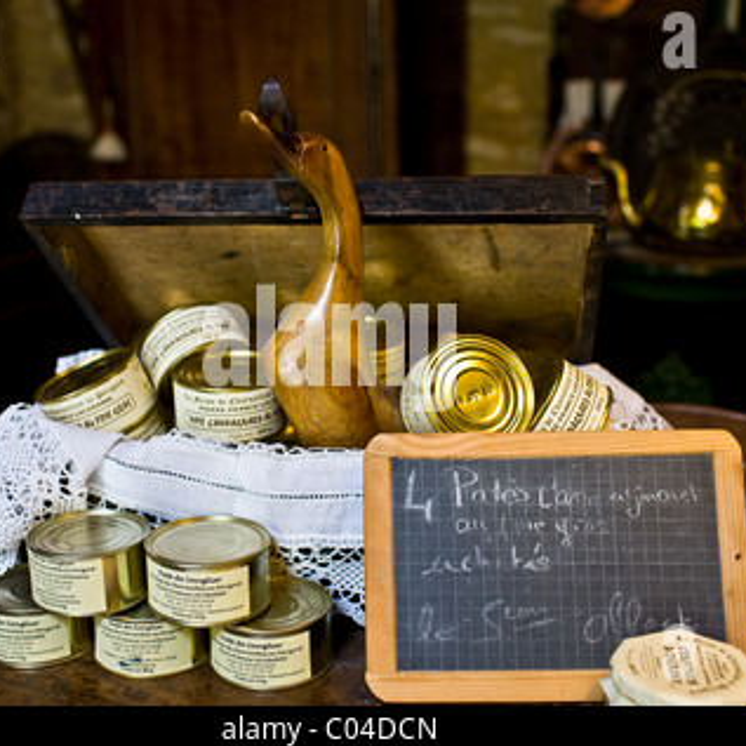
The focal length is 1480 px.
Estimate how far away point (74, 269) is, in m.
1.169
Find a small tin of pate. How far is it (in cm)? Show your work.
Location: (104, 396)
Edge pixels: (38, 389), (156, 403)
Apparent span = sqrt((156 - 38)**2 + (403 - 389)**2) = 119 px
Physical span ~ 8.8 cm
Depth = focal length * physical span / apparent span = 1480 * 8.8 / 119 = 109.4 cm
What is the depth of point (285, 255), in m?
1.182
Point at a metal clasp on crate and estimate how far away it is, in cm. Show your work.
Location: (283, 128)
Edge pixels: (269, 78), (297, 212)
Apparent span = sqrt((297 - 269)**2 + (212 - 78)**2) = 137 px
Physical span ~ 9.2 cm
Depth = focal length * physical span / apparent span = 1480 * 9.2 / 137 = 99.4 cm
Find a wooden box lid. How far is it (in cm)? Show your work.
Location: (276, 243)
Edge pixels: (31, 234), (601, 257)
Apparent span = sqrt((601 - 31)**2 + (257 - 234)**2) = 570 px
Physical span ~ 44.3 cm
Depth = focal length * physical span / apparent span = 1480 * 44.3 / 570 = 115.0 cm
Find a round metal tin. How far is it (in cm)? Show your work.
Location: (469, 389)
Edge pixels: (403, 394), (530, 382)
Apparent span = sqrt((530 - 403)**2 + (394 - 382)**2) = 128 px
Physical span ~ 9.1 cm
Depth = focal length * physical span / apparent span = 1480 * 9.1 / 128 = 105.2 cm
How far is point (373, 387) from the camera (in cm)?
109.3
